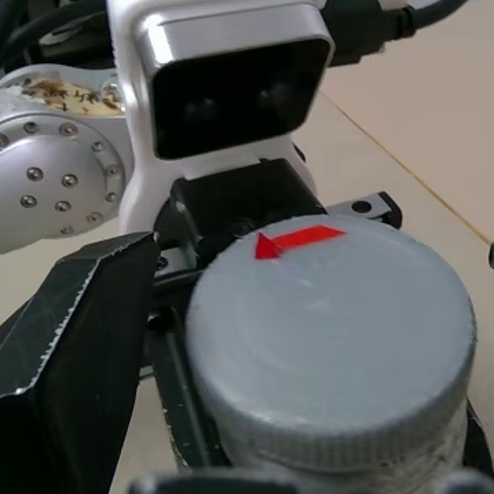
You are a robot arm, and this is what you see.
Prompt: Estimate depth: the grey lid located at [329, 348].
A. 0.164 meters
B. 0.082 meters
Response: B

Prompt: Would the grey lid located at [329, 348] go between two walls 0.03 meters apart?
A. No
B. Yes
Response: A

